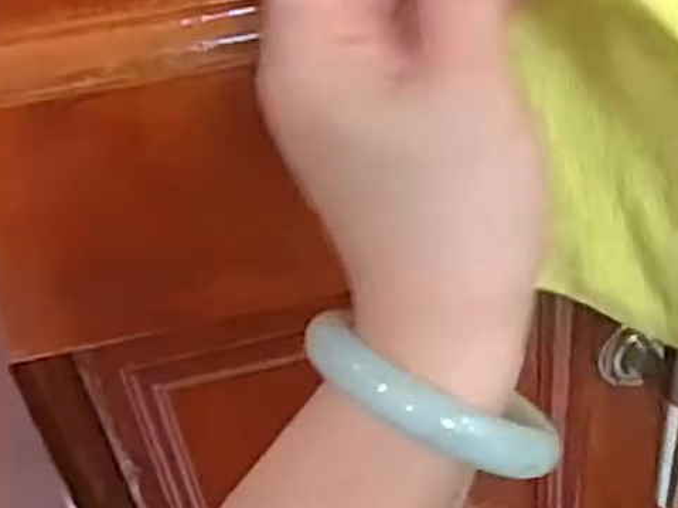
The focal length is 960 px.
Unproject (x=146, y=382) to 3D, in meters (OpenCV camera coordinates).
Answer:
(-0.073, 0.049, 0.375)

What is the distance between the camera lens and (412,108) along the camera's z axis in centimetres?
20.7

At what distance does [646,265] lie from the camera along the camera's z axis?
311mm

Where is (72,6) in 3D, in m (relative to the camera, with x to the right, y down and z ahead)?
(-0.079, -0.074, 0.293)

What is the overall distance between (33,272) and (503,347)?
0.182 meters

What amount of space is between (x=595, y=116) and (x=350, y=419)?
0.136m

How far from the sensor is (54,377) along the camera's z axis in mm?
360

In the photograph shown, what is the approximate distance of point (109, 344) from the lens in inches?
14.41

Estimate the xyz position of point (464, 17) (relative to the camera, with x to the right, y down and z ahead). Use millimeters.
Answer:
(29, -55, 220)

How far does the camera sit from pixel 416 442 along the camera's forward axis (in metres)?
0.218

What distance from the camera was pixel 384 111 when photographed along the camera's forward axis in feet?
0.684

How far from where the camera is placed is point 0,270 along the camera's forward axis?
0.326 meters

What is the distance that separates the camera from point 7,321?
33.5cm

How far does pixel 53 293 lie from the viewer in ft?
1.122
